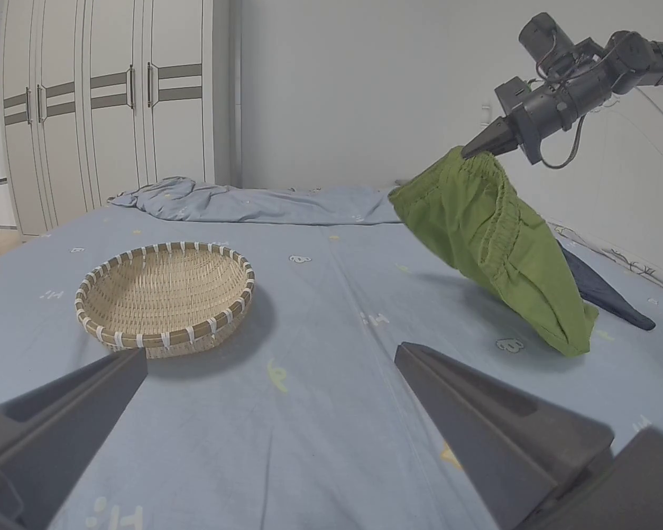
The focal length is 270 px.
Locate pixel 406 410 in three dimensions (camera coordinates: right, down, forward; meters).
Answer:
(0.092, 0.171, 0.313)

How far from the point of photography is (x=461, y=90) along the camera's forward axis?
156.4 centimetres

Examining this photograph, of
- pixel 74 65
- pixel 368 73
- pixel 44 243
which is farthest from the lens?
pixel 368 73

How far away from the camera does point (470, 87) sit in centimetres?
146.9

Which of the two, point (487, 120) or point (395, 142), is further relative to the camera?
point (395, 142)

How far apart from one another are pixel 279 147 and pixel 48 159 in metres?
1.539

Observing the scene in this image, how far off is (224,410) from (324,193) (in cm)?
94.6

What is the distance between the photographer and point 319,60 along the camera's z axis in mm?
1526

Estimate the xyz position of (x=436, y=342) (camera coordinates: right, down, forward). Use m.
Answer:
(0.165, 0.122, 0.426)

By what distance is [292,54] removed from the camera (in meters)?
1.477

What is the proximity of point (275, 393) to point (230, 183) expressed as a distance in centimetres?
169.5

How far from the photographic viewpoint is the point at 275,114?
1636 millimetres

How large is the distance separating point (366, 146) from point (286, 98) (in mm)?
657

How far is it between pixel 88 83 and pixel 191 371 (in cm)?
166.8

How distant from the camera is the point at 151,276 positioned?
45.1 cm

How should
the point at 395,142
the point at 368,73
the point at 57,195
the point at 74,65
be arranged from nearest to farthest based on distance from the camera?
the point at 74,65, the point at 57,195, the point at 368,73, the point at 395,142

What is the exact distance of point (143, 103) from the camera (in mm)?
1026

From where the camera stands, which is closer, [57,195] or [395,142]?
[57,195]

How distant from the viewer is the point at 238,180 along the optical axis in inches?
69.86

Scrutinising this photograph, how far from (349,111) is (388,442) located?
6.222ft

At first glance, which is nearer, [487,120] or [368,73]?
[487,120]

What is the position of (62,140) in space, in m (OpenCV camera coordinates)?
(-1.519, -0.671, 0.974)

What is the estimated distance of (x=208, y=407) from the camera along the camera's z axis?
27.7 cm
